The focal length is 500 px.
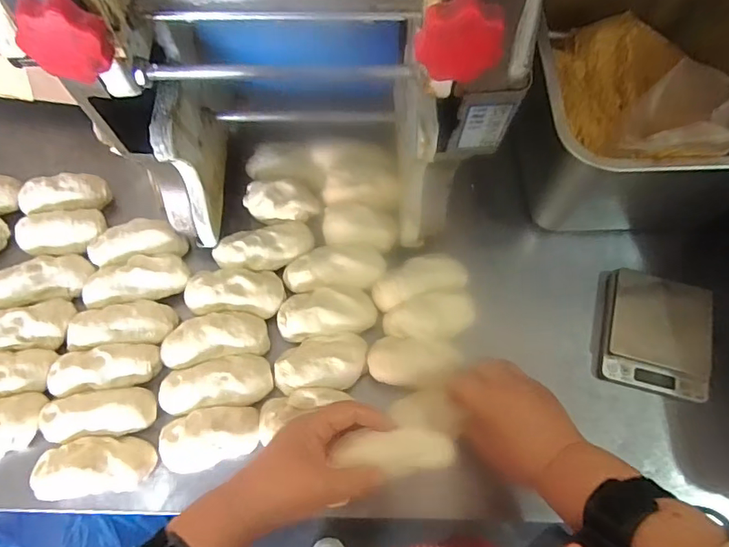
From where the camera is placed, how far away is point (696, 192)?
2.070 feet

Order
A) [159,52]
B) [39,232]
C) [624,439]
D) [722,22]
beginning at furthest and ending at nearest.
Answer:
[722,22] → [39,232] → [624,439] → [159,52]

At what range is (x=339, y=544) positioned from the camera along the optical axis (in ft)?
3.549

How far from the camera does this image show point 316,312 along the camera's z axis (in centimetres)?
49.9

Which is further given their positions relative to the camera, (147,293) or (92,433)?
(147,293)

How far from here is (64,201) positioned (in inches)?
22.24

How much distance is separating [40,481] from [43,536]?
498mm

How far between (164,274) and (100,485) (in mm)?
213

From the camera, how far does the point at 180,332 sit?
0.494m

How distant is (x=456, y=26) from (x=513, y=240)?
0.417 meters

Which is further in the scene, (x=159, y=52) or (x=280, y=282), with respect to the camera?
(x=280, y=282)

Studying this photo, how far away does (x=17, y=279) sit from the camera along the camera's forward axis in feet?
1.693

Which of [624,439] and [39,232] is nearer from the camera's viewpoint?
[624,439]

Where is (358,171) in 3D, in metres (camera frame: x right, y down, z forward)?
(-0.008, -0.107, 0.554)

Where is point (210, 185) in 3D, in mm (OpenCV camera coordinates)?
(-157, -87, 515)

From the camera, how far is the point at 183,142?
1.429ft

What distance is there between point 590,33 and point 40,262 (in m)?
0.712

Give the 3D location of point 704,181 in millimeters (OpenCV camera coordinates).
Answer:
(405, -106, 621)

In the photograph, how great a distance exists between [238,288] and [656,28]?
60.4 centimetres

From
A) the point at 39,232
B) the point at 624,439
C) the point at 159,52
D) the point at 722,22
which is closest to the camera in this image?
the point at 159,52

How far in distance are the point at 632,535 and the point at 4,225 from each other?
66.5 centimetres

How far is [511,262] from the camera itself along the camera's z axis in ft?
2.099

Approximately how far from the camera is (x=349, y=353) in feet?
1.590
